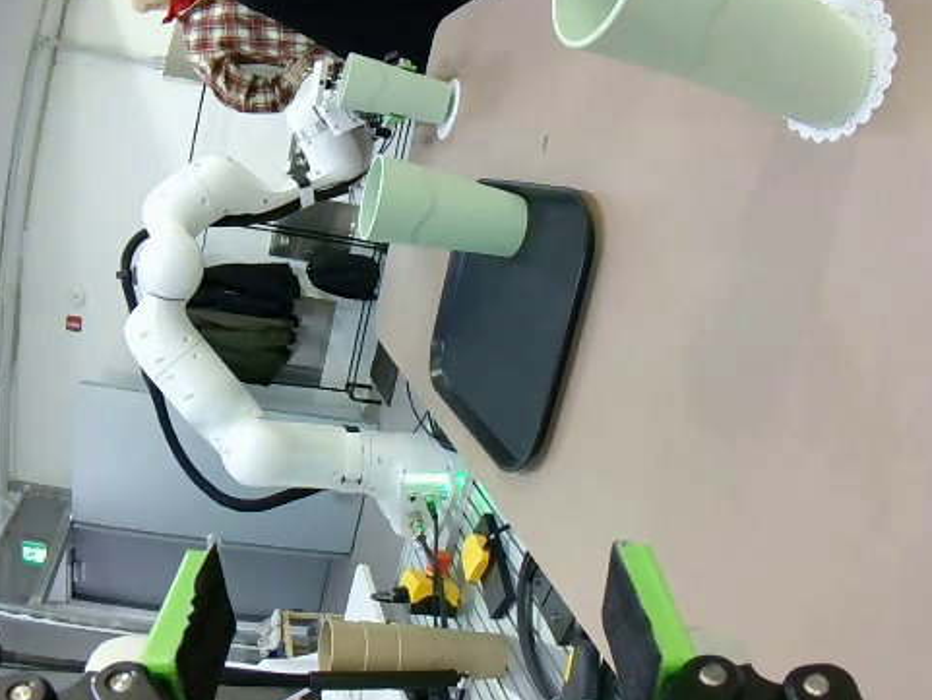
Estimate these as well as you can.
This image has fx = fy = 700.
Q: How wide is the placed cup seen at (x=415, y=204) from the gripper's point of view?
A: 7.3 cm
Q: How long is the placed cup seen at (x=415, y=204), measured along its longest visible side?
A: 17.0 cm
